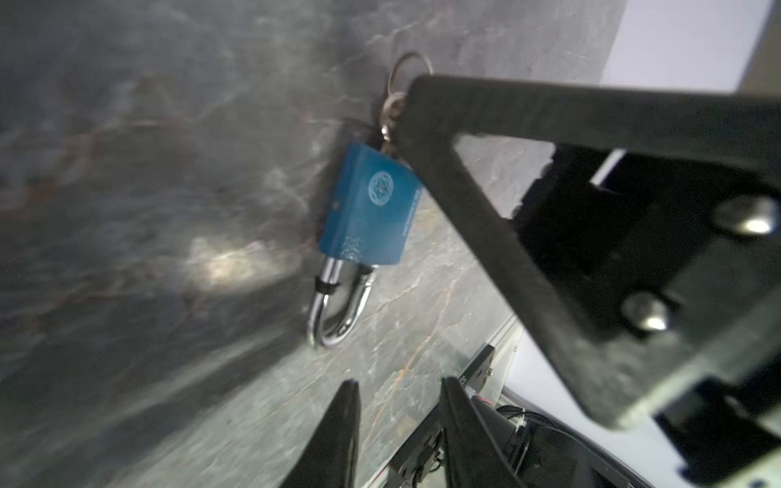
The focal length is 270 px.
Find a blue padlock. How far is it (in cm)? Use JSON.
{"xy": [378, 187], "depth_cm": 9.2}
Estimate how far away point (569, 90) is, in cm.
5.1
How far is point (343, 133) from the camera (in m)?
0.089
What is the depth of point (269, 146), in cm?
7.3
